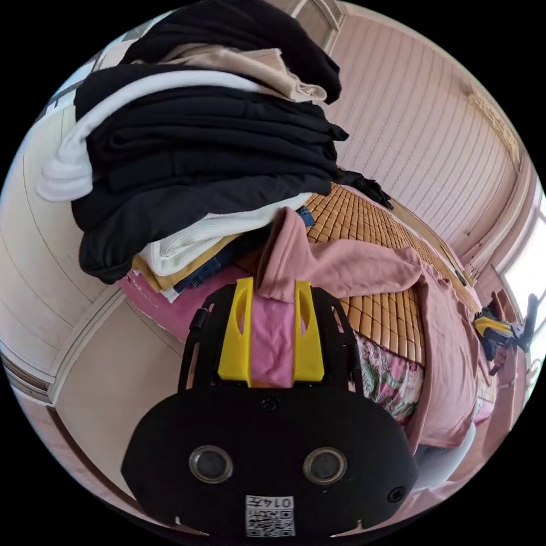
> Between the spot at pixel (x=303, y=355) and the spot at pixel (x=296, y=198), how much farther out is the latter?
I'd say 176 mm.
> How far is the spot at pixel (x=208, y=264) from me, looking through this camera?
Approximately 234 mm.
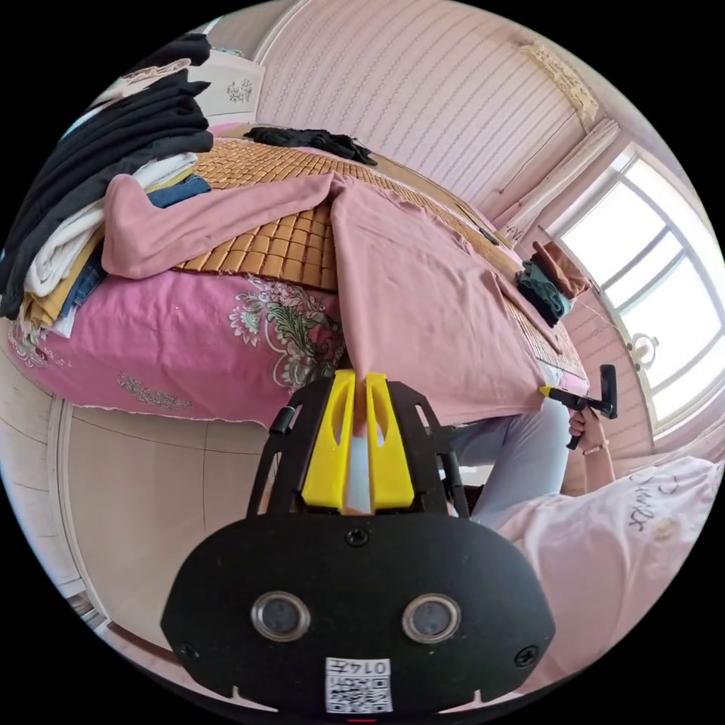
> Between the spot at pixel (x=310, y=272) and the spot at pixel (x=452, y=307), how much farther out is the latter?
I'd say 100 mm.
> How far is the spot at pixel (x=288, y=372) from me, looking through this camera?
Approximately 240 mm.
